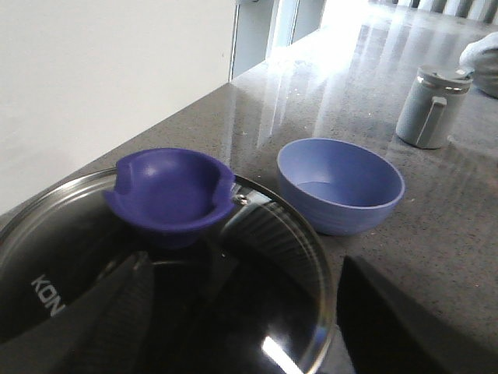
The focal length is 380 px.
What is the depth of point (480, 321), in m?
0.381
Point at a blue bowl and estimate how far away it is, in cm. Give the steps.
Pixel: (339, 185)
Opposite edges: (297, 140), (379, 223)
Apparent size = √((379 - 297)² + (223 - 140)²) = 117 px
Real size ≈ 14.8 cm
Depth = focal length · real size / apparent size = 380 · 14.8 / 117 = 48.1 cm
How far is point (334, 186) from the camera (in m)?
0.518
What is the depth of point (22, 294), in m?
0.168
